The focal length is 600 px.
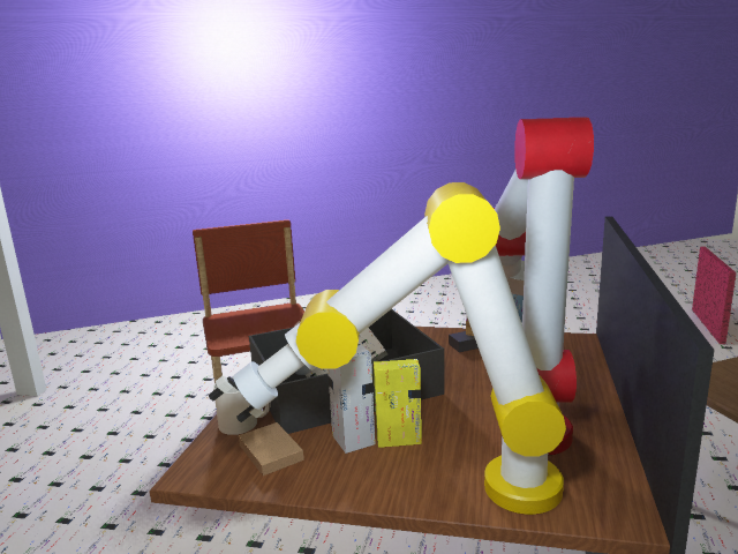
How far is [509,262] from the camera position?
1331 mm

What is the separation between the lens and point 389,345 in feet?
5.554

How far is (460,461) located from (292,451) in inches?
13.19

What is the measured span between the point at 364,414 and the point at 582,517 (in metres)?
0.445

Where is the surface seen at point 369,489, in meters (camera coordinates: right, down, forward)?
(0.001, 0.395, 1.112)

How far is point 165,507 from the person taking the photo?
215.5cm

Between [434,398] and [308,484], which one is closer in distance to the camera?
[308,484]

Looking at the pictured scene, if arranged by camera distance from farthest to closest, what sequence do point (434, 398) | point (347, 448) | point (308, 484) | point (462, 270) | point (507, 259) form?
1. point (434, 398)
2. point (507, 259)
3. point (347, 448)
4. point (308, 484)
5. point (462, 270)

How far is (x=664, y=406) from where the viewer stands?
0.994 meters

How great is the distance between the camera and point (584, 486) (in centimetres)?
109.0

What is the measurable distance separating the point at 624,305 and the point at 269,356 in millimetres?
877

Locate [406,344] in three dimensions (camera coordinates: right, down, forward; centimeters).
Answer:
(10.0, 18.0, 159.8)

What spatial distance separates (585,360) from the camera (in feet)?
5.171

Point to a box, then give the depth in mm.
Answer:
(398, 403), 1212 mm

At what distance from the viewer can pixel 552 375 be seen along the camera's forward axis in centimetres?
115.2

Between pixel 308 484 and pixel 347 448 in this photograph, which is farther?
pixel 347 448

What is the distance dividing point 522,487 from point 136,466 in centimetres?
184.6

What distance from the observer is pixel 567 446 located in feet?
3.923
